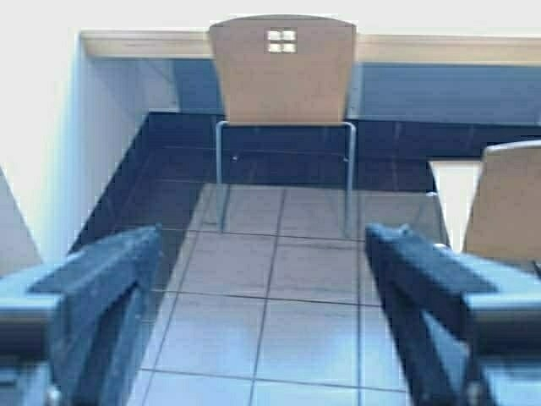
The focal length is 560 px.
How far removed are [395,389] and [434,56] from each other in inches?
34.81

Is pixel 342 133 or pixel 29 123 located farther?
pixel 342 133

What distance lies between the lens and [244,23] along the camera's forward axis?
4.577 ft

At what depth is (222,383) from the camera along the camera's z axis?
151.5 cm

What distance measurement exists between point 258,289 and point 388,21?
33.94 inches

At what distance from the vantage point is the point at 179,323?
1663 mm

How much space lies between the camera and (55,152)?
152.5 cm

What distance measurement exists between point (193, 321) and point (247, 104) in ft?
2.15

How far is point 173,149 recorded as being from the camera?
90.88 inches

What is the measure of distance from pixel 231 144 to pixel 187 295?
72.3 centimetres

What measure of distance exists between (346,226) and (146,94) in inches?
36.09

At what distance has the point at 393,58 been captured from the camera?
1.50m

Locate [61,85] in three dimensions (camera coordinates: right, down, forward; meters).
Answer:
(-0.572, -0.362, 1.527)

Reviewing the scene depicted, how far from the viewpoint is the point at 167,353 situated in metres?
1.59

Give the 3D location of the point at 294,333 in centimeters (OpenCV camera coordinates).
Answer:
(6.7, 33.2, 161.9)

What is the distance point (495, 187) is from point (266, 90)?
0.72 m

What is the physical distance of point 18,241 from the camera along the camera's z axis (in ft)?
4.84

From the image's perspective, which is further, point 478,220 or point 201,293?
point 201,293

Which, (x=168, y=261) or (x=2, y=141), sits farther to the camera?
(x=168, y=261)

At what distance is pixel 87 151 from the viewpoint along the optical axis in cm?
170.7

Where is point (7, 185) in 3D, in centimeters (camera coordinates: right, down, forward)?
(-63.4, -7.9, 134.5)
